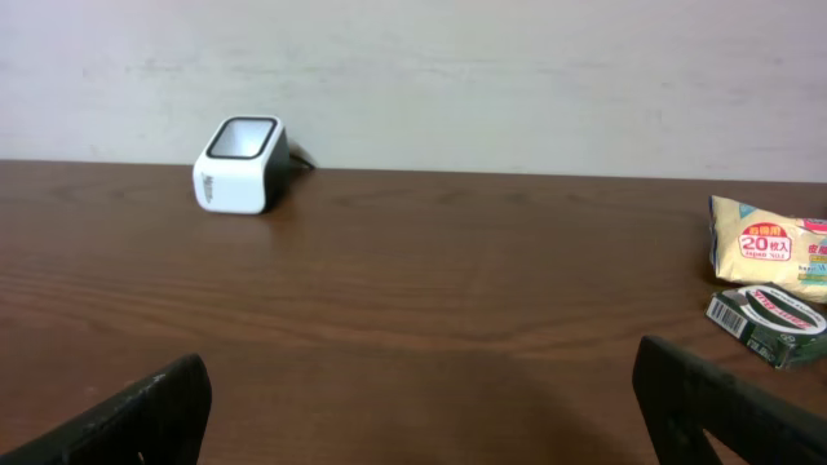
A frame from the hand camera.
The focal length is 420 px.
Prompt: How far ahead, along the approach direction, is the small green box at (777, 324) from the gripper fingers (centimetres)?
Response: 18.4

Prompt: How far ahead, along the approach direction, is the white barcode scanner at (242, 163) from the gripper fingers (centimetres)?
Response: 40.0

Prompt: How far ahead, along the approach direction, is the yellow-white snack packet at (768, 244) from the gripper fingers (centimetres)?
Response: 26.1

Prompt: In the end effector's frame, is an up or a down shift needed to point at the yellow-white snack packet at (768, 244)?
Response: down

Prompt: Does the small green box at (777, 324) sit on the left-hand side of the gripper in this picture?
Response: Nope.

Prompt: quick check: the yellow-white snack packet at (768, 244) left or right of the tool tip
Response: right

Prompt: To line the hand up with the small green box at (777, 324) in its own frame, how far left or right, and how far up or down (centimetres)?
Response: right 27.4, down 12.2

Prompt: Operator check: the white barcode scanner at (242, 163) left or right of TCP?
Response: left

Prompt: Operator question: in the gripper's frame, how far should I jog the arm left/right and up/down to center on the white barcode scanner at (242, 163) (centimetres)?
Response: left 19.7, down 5.9

